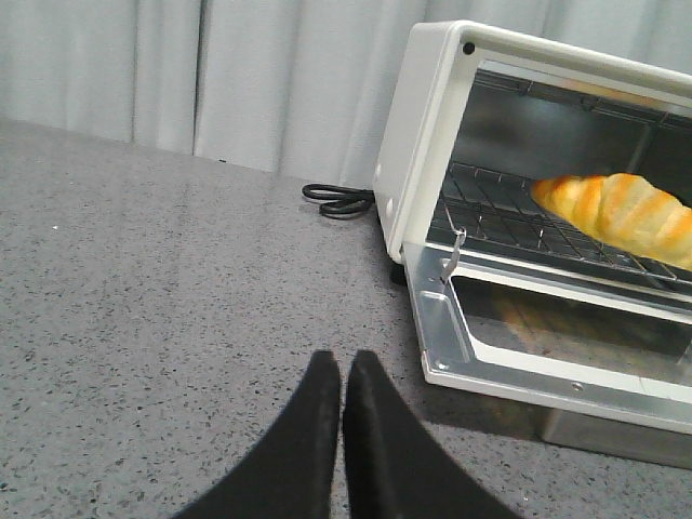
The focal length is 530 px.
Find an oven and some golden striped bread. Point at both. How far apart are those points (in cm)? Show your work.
Oven: at (539, 314), depth ~ 44.3 cm
Golden striped bread: at (619, 208), depth ~ 38.8 cm
Offset in the image plane ~ 9.3 cm
Depth offset = 44.3 - 38.8 = 5.5 cm
Straight-line distance = sqrt(offset in the image plane**2 + depth offset**2) = sqrt(9.3**2 + 5.5**2) = 10.8 cm
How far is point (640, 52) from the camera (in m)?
0.645
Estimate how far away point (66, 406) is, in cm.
24.2
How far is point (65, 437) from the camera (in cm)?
22.6
